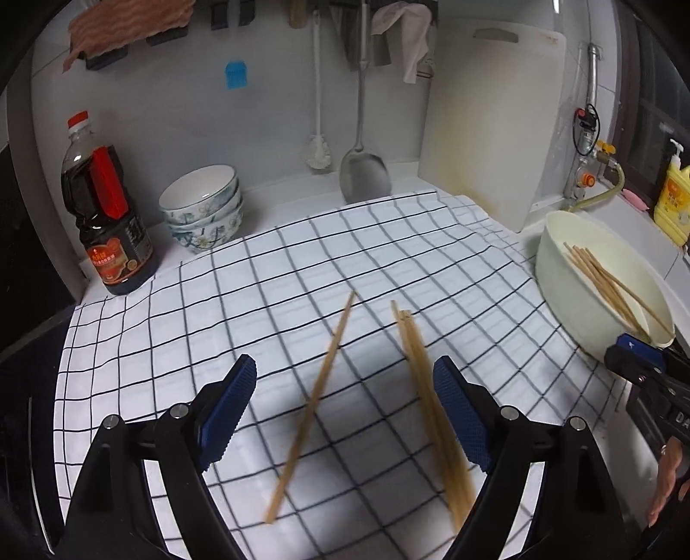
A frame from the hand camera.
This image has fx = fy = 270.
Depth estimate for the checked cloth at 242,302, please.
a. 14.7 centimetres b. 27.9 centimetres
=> b. 27.9 centimetres
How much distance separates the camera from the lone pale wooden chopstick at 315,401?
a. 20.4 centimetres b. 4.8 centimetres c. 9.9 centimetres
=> a. 20.4 centimetres
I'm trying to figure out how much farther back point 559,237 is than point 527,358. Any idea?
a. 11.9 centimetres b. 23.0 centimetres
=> a. 11.9 centimetres
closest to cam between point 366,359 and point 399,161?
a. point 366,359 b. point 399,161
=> a. point 366,359
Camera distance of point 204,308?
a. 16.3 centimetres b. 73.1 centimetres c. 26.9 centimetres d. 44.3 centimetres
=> c. 26.9 centimetres
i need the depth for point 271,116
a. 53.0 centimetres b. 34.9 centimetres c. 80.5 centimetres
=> b. 34.9 centimetres
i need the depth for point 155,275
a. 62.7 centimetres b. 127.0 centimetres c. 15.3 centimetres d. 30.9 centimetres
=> d. 30.9 centimetres
